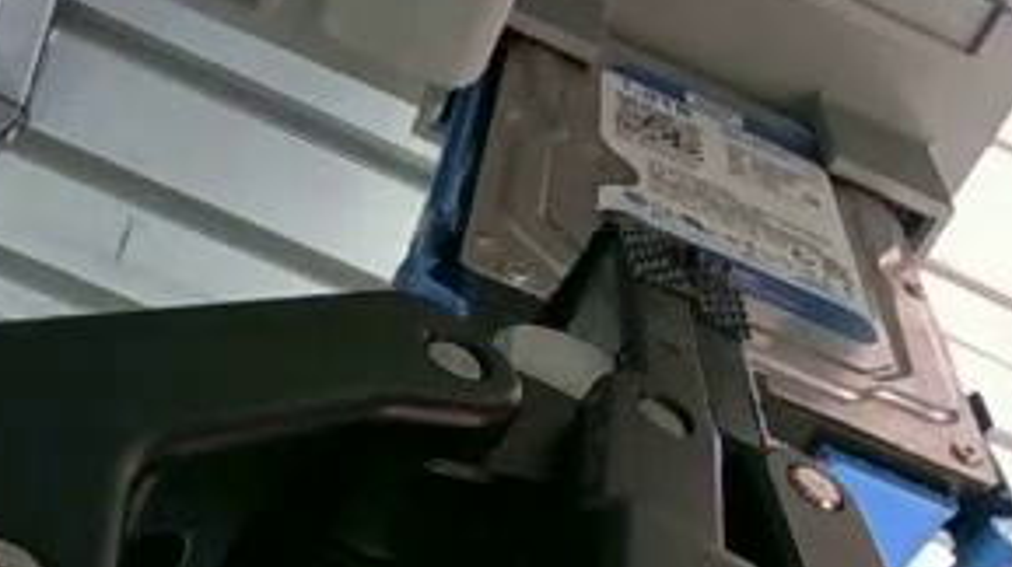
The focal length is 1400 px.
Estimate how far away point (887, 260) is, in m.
0.30
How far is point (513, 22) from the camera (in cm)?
31.8
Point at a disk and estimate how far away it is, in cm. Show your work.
Location: (758, 229)
Endpoints: (484, 137), (942, 340)
Apparent size = √((942 - 484)² + (340 - 137)²) = 501 px
Physical size ≈ 10.0 cm
Depth = focal length × physical size / apparent size = 1400 × 10.0 / 501 = 27.9 cm
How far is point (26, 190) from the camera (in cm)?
39.0
